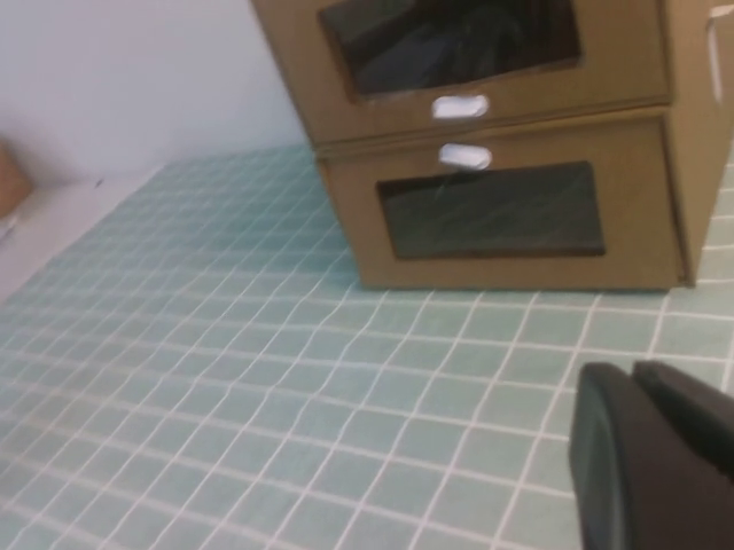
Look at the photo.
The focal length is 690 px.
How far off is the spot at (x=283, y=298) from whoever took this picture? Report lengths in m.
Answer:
About 0.704 meters.
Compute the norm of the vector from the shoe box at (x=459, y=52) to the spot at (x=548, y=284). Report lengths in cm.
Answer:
About 19.7 centimeters.
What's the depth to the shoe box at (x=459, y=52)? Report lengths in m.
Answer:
About 0.455 meters.
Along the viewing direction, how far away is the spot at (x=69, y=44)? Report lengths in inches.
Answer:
About 44.3 inches.
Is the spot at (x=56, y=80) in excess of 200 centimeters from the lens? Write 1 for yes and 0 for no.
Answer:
0
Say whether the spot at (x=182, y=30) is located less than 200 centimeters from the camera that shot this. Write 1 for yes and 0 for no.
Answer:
1
